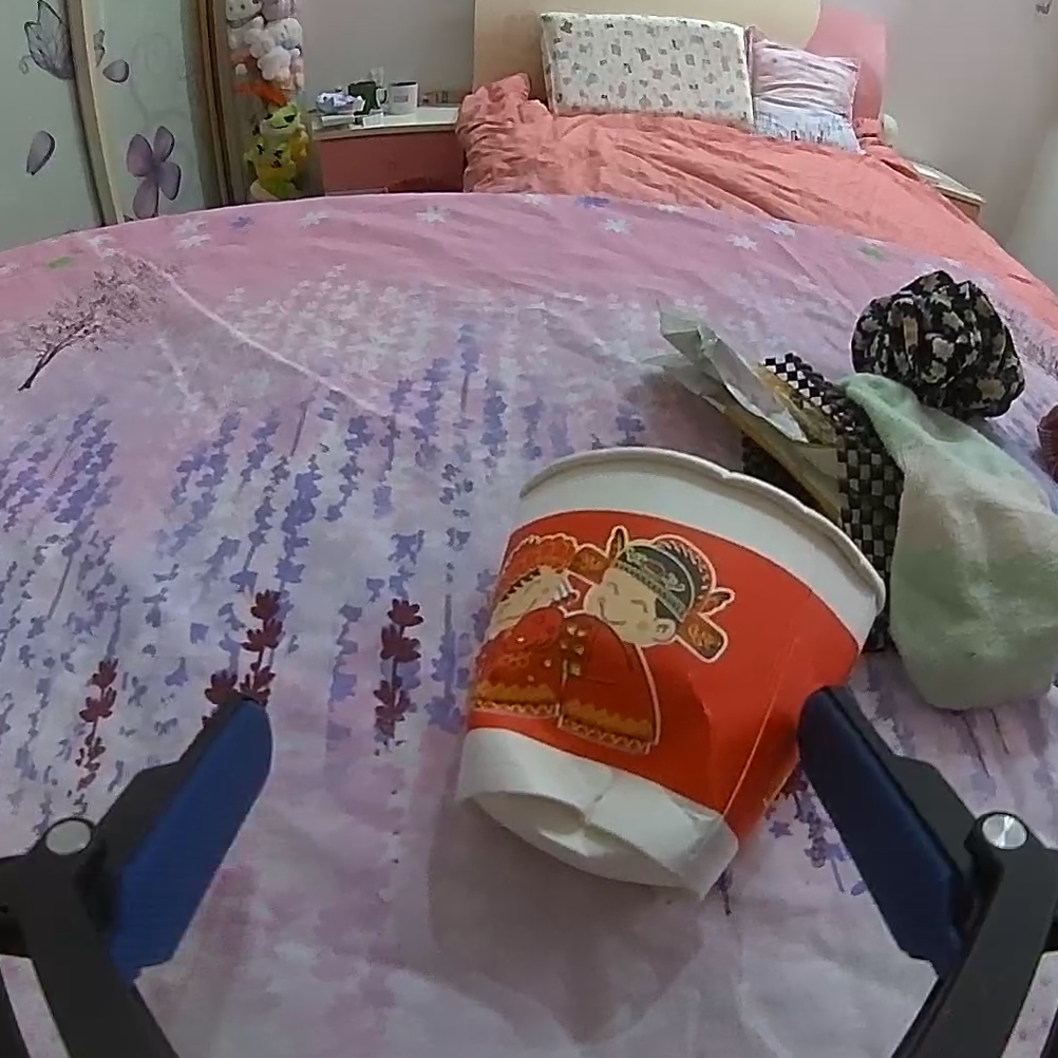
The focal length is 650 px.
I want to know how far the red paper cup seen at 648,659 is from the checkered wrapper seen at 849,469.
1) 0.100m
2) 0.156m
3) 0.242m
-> 1
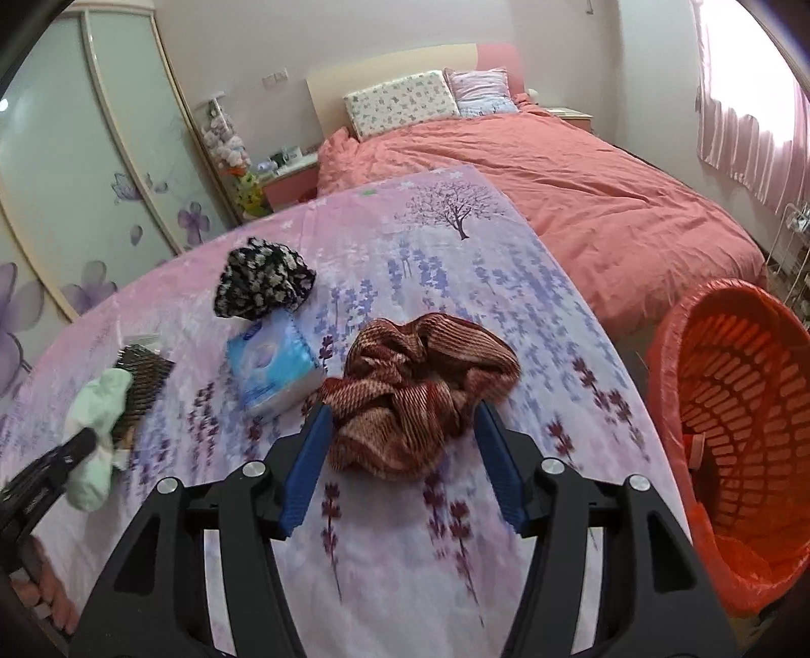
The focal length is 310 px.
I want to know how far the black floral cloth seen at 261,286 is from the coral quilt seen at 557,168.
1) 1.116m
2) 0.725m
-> 1
